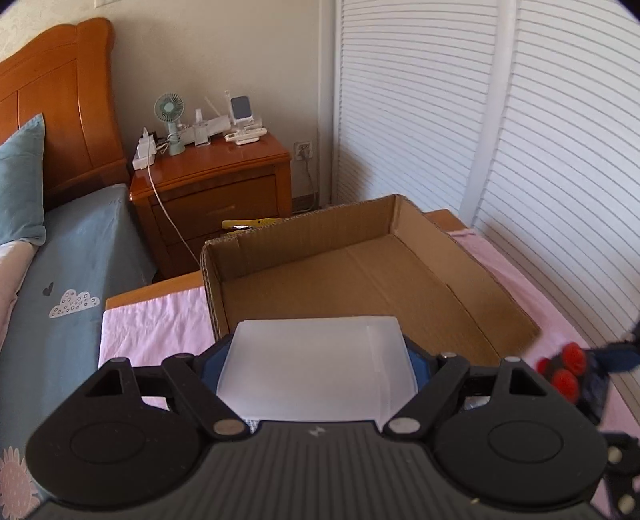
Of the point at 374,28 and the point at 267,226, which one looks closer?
the point at 267,226

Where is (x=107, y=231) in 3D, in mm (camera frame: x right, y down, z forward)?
(-502, -89, 588)

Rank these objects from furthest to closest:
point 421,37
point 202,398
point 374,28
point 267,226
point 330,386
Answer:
point 374,28 → point 421,37 → point 267,226 → point 330,386 → point 202,398

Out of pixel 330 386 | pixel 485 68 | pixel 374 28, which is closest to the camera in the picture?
pixel 330 386

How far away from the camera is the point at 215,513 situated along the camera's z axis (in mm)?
34

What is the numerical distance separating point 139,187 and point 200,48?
0.575 meters

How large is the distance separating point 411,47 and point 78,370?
1.037 metres

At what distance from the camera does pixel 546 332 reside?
0.281 metres

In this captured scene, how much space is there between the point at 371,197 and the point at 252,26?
82.1 cm

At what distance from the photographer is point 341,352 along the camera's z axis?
0.116 meters

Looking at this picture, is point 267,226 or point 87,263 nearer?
point 267,226

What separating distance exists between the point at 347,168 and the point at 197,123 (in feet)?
2.145

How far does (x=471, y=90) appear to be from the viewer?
0.518m

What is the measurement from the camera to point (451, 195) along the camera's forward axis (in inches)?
28.43

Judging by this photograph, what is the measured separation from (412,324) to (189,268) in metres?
0.810

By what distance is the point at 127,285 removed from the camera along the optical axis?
580mm

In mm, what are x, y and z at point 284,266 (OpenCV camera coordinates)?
(-37, -3, 357)

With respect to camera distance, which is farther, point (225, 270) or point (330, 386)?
point (225, 270)

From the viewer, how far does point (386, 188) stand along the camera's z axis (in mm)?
1014

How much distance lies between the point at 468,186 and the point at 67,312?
893mm

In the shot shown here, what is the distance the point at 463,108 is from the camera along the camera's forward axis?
0.566 meters

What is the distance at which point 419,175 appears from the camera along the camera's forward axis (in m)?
0.819

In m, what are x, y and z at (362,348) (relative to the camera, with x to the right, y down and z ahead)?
(0.019, 0.032, 0.117)
